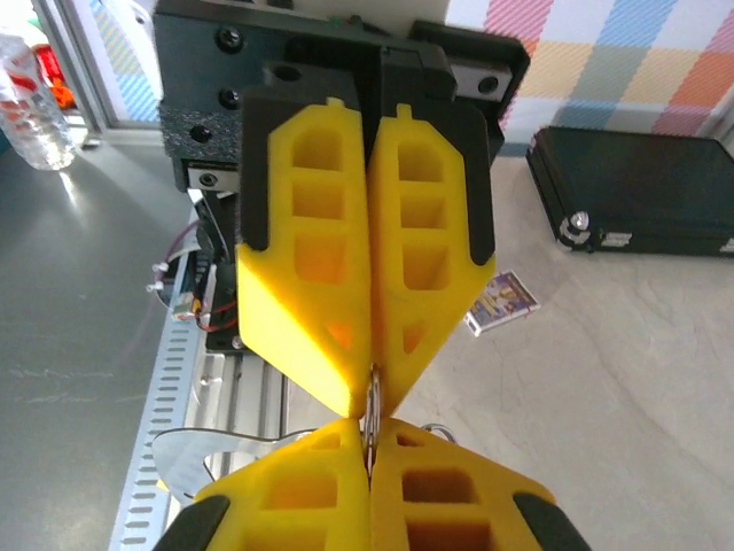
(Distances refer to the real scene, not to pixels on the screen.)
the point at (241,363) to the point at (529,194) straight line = 48.2 centimeters.
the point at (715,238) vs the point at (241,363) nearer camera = The point at (241,363).
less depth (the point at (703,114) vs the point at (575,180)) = The point at (575,180).
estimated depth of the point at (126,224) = 57.3 centimeters.
